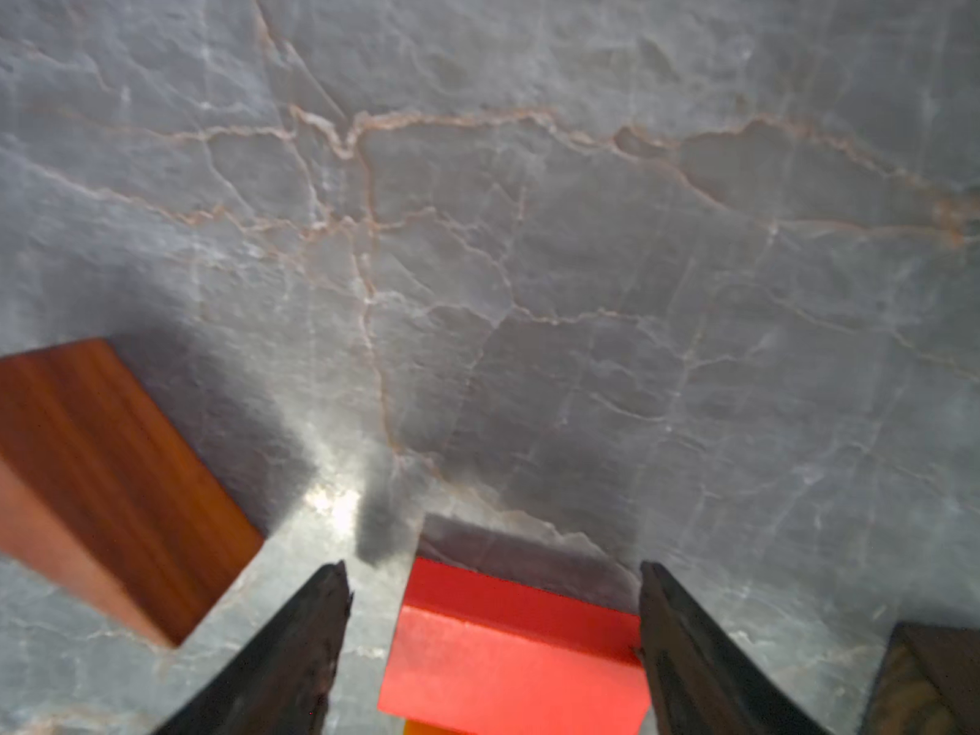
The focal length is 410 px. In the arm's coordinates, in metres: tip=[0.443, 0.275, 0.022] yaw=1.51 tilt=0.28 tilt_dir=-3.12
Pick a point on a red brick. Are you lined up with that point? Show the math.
Red brick: pixel (512, 663)
Spot straight below the gripper: (486, 595)
Gap right in the picture ≈ 0.007 m
Gap up in the picture ≈ -0.012 m
Picture right, in the arm's axes = (cos(yaw), sin(yaw)) = (cos(1.51), sin(1.51)) = (0.061, 0.998)
Picture up, in the arm's axes = (-sin(yaw), cos(yaw)) = (-0.998, 0.061)
Move = gap right * picture right + gap up * picture up = 0.007 * (0.061, 0.998) + (-0.012) * (-0.998, 0.061) = (0.012, 0.006) m
Target = tip + move = (0.443, 0.275) + (0.012, 0.006) = (0.455, 0.281) m
Length of the move = sqrt(0.012^2 + 0.006^2) = 0.013 m
Lined up (within 0.02 m)? 0.013 < 0.02, so yes
